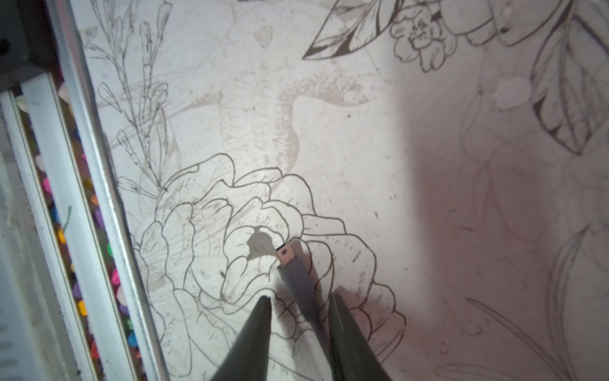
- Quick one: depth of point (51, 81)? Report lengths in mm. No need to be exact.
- 113 millimeters.
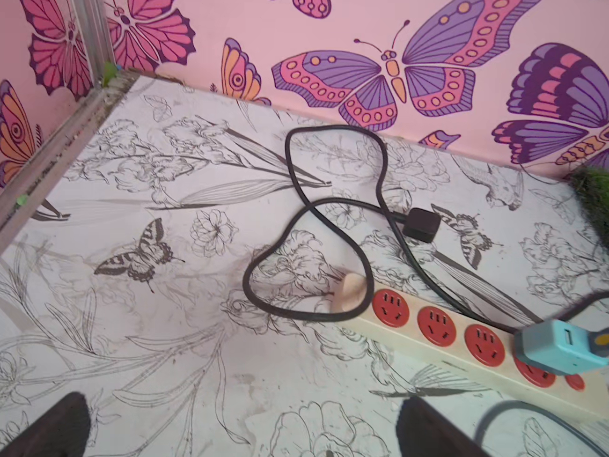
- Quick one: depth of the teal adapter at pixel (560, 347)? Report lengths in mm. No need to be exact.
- 297 millimeters.
